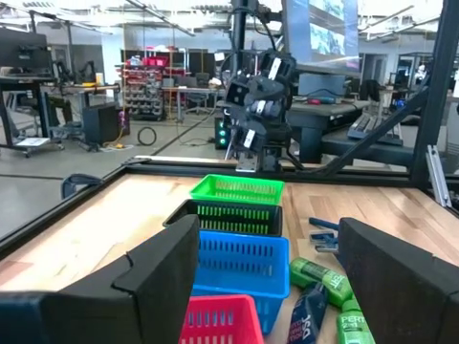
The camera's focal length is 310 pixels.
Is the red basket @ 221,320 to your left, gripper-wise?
Yes.
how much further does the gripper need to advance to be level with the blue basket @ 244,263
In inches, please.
11.6in.
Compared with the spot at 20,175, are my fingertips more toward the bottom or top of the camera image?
Bottom.
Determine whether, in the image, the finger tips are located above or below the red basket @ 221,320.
Above.
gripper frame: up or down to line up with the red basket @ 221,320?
Down.
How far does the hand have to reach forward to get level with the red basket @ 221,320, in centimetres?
14.2cm.
